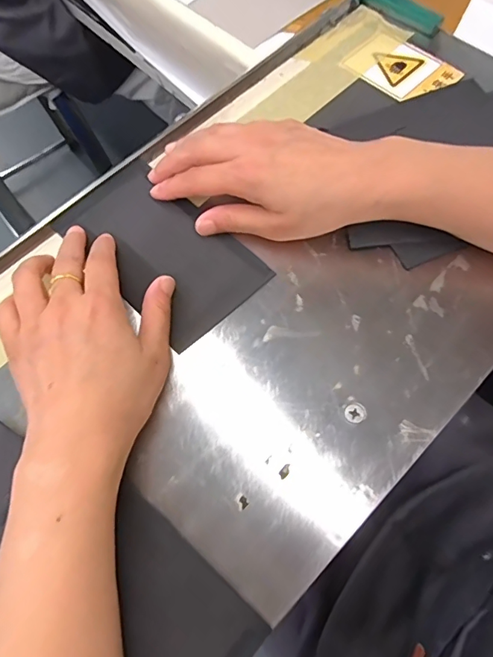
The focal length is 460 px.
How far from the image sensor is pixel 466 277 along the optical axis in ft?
1.016

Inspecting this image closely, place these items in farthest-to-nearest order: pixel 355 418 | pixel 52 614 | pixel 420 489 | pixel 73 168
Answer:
pixel 73 168 → pixel 420 489 → pixel 355 418 → pixel 52 614

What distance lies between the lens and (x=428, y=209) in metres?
0.286

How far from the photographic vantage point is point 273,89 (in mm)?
383

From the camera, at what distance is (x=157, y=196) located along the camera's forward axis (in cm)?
33.6

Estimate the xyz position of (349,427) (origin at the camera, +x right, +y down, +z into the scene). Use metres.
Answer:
(0.062, 0.059, 0.274)

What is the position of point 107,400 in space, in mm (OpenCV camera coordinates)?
(-73, 38, 242)

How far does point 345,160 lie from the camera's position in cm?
28.3

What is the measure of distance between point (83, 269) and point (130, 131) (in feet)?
4.606

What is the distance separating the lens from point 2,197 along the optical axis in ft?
4.232

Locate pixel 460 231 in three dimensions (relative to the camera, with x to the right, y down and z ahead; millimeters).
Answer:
(138, -62, 296)

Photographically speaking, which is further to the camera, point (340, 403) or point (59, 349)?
point (340, 403)

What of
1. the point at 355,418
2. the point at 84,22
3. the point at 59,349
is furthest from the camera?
the point at 84,22

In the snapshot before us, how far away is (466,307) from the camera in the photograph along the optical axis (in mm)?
303

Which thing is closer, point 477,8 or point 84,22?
point 477,8

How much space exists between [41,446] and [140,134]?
1.490 meters

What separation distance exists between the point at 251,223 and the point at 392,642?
38.6 centimetres

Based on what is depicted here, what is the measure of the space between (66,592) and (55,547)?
19 millimetres

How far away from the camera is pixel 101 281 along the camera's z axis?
0.889 feet

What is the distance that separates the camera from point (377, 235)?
318mm

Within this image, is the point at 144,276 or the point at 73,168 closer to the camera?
the point at 144,276

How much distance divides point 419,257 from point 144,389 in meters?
0.202

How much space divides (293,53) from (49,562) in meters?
0.413
